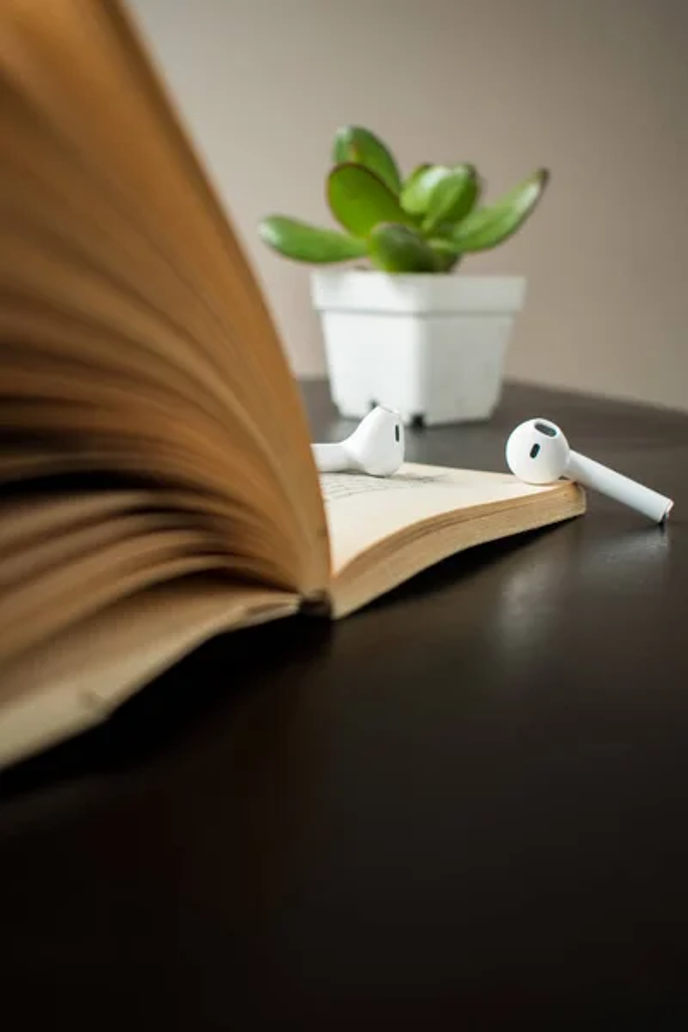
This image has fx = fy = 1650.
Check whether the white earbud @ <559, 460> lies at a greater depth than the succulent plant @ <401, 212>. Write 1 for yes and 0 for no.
0
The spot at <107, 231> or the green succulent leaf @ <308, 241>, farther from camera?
the green succulent leaf @ <308, 241>
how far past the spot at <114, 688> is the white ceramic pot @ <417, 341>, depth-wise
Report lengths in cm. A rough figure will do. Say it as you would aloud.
twenty-six centimetres
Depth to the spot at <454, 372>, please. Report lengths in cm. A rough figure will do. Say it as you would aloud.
fifty-five centimetres
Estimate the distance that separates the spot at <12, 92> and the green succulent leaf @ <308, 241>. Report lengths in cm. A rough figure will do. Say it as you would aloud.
thirty-two centimetres
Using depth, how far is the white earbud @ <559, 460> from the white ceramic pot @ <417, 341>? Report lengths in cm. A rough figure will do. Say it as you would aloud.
seventeen centimetres
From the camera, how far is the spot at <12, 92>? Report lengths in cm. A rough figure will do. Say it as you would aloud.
twenty-six centimetres
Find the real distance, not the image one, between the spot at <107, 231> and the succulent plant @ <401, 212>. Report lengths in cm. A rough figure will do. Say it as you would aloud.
twenty-nine centimetres
